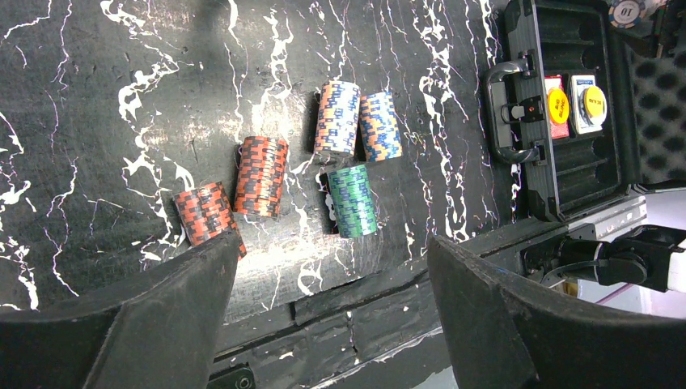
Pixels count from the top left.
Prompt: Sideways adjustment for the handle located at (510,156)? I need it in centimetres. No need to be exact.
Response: 24 cm to the right.

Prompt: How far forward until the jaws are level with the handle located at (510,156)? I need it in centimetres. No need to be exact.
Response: 27 cm.

